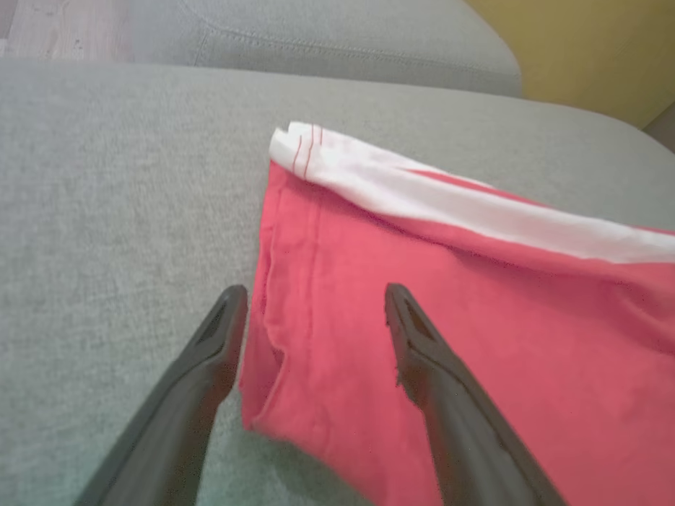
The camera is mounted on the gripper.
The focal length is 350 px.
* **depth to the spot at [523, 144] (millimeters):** 296
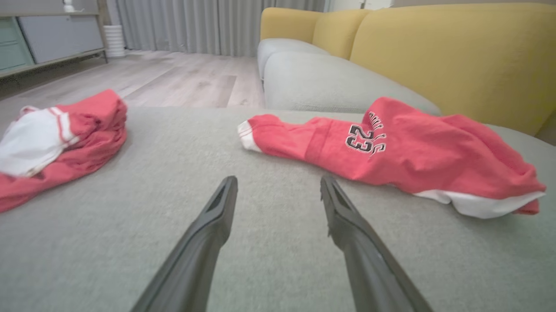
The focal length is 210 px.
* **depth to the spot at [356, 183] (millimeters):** 247
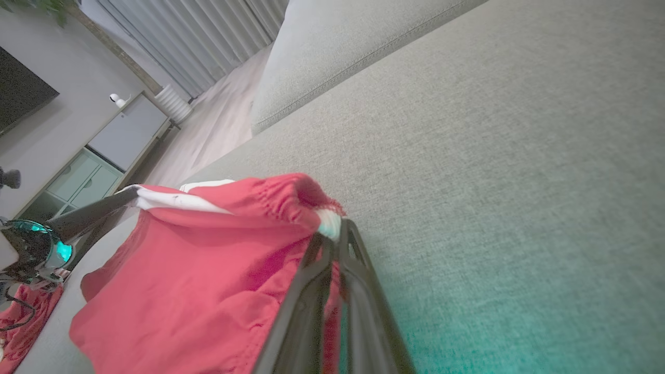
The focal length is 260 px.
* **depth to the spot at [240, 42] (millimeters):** 3150
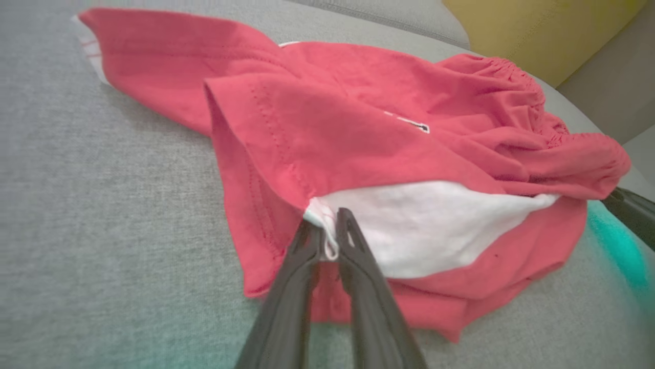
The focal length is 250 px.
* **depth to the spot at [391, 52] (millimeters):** 192
